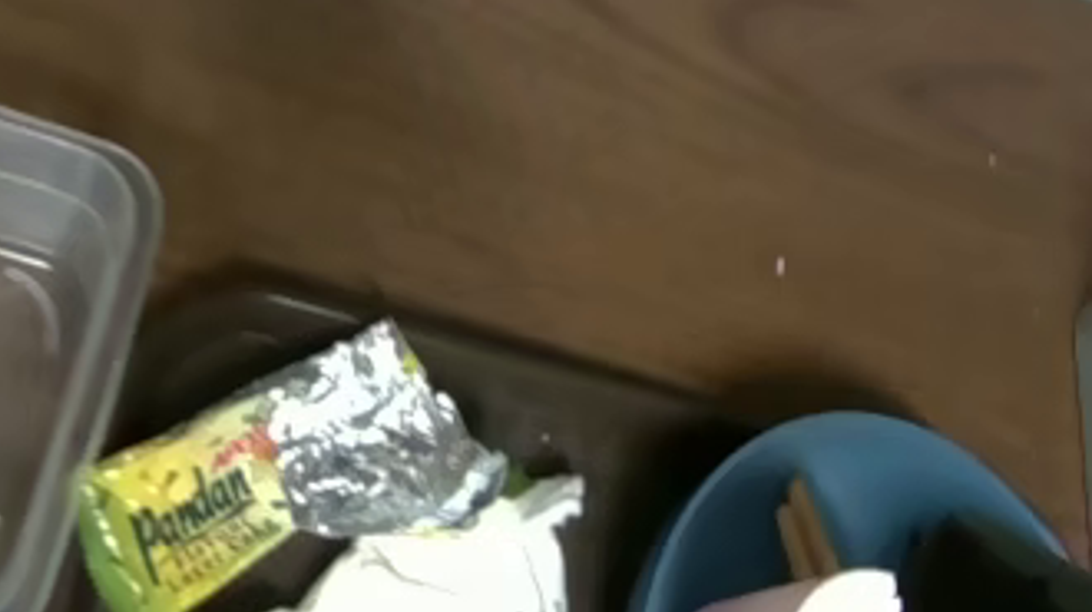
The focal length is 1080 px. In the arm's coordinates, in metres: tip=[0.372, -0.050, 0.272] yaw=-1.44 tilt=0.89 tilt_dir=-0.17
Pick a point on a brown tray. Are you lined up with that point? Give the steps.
Brown tray: pixel (577, 418)
Where the gripper would land if lowered vertically: (99, 604)
Gap right in the picture ≈ 0.169 m
Gap up in the picture ≈ 0.068 m
Picture right, in the arm's axes = (cos(yaw), sin(yaw)) = (cos(-1.44), sin(-1.44)) = (0.130, -0.991)
Picture up, in the arm's axes = (-sin(yaw), cos(yaw)) = (0.991, 0.130)
Move = gap right × picture right + gap up × picture up = 0.169 × (0.130, -0.991) + 0.068 × (0.991, 0.130) = (0.089, -0.159) m
New position = tip + move = (0.372, -0.050) + (0.089, -0.159) = (0.461, -0.209) m
Length of the move = √(0.089² + (-0.159)²) = 0.182 m
Lined up (within 0.02 m)? 0.182 ≥ 0.02, so no
